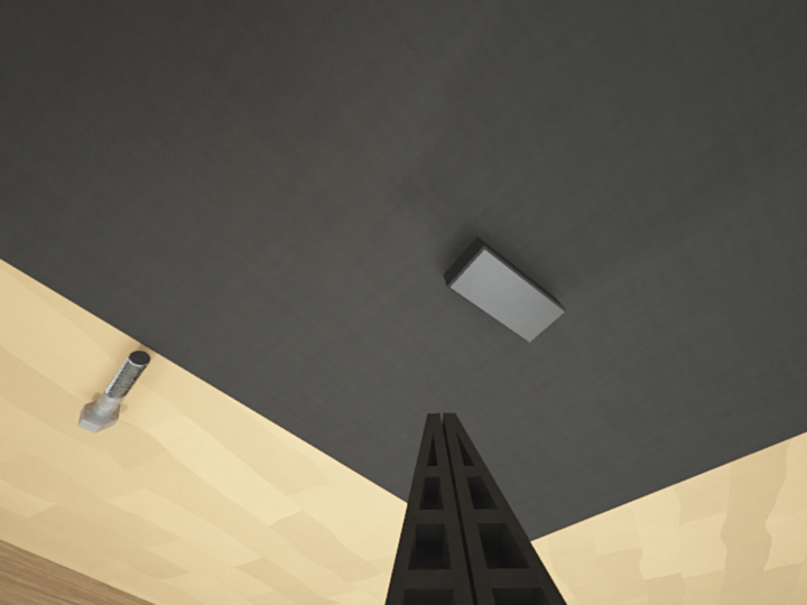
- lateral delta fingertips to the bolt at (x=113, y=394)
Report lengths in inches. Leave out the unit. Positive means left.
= 6.4
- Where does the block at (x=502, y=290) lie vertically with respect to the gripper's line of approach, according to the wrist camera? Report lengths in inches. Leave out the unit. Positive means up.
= 0.3
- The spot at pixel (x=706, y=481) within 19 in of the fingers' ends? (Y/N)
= Y.
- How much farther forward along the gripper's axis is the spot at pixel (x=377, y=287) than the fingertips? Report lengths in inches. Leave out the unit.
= 3.3
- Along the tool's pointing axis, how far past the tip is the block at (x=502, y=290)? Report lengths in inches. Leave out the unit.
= 2.7
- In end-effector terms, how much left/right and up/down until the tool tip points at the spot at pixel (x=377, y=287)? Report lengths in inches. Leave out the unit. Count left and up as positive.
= [0.9, 0.2]
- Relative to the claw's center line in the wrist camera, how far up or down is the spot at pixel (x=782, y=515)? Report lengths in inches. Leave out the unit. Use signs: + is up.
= -8.9
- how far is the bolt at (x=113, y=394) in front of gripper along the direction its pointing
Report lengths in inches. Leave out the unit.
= 2.8
